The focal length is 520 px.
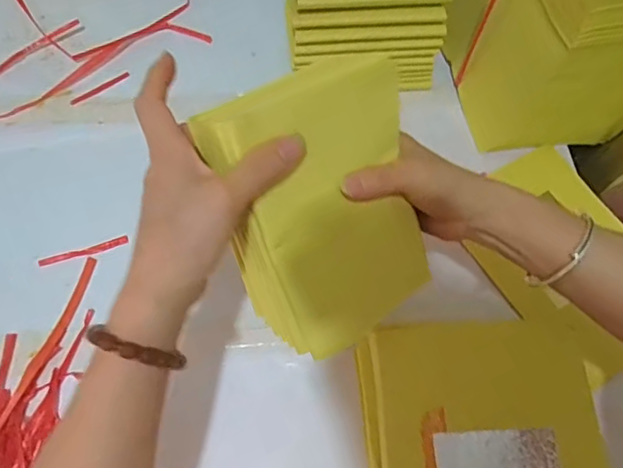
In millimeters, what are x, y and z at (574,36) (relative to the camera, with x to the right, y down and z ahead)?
(220, -166, 432)

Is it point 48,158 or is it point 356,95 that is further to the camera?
point 48,158

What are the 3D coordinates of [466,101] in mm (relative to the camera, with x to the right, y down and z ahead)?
(183, -157, 609)

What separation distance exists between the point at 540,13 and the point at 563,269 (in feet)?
0.862

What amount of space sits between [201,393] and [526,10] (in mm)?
460

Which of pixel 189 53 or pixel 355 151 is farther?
pixel 189 53

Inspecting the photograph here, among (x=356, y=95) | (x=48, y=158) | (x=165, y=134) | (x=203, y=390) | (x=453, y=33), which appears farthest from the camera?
(x=453, y=33)

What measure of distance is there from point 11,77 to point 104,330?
0.486 m

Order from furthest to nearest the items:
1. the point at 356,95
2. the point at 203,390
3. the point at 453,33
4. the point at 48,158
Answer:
the point at 453,33 > the point at 48,158 > the point at 203,390 > the point at 356,95

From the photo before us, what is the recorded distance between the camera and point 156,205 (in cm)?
26.5

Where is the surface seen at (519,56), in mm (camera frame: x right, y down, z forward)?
(206, -175, 511)

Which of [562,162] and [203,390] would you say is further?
[562,162]

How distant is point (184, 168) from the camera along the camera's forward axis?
0.890 feet

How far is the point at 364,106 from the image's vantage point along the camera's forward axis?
0.316m

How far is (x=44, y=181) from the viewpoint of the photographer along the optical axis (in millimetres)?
531

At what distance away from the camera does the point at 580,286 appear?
0.329 metres

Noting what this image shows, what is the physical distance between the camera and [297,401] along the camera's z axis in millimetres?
472

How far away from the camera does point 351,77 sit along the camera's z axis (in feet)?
0.995

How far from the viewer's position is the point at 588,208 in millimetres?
558

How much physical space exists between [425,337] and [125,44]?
496mm

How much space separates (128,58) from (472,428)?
54.2 cm

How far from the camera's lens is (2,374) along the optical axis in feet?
1.480

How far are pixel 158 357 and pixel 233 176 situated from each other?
0.314 ft
